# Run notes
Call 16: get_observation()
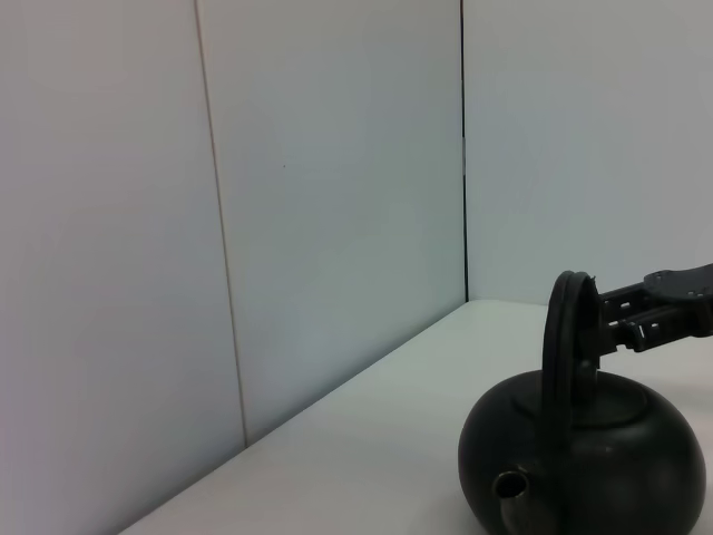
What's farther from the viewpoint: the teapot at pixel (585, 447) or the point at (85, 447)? point at (85, 447)
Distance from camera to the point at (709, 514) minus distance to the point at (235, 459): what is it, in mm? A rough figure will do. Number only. -106
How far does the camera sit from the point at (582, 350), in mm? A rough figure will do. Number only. 376
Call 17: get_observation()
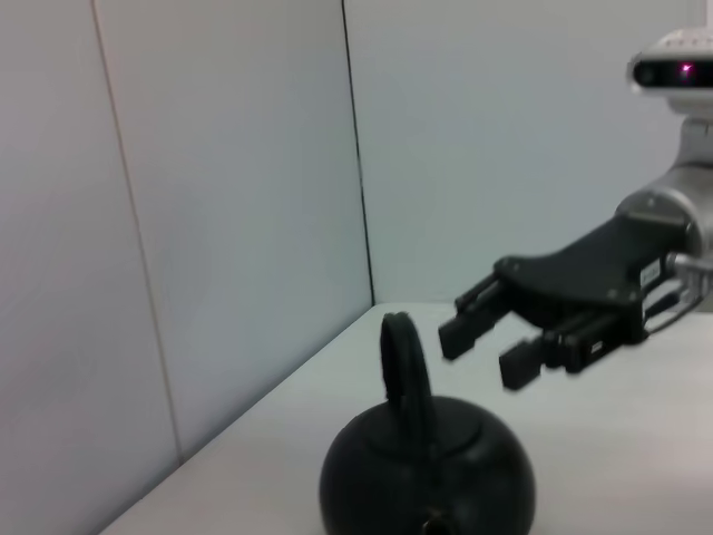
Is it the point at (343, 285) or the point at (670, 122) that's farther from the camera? point at (343, 285)
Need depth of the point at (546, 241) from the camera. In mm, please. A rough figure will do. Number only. 815
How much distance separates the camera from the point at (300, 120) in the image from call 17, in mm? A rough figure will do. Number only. 747
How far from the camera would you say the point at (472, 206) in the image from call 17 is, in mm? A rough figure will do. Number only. 838
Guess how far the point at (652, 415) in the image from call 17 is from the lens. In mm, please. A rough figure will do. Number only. 570
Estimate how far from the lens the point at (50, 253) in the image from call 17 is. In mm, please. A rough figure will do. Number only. 467
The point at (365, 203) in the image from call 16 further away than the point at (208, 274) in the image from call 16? Yes.
